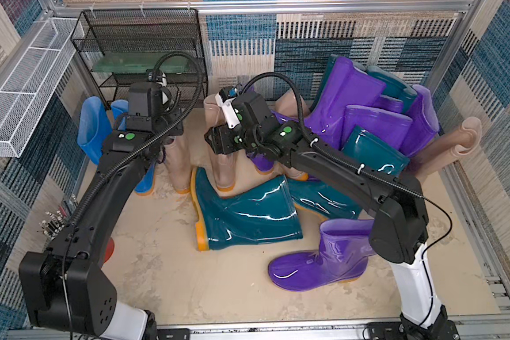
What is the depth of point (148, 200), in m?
0.990
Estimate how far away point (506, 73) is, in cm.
86.5
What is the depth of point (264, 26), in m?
1.039
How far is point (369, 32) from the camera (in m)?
1.063
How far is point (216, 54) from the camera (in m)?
1.111
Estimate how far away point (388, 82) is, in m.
0.927
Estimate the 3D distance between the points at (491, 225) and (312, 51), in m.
0.733
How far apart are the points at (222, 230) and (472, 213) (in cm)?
74.7
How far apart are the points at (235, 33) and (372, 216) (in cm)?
72.6
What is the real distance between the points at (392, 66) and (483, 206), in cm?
51.9
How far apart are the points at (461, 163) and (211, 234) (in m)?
0.820
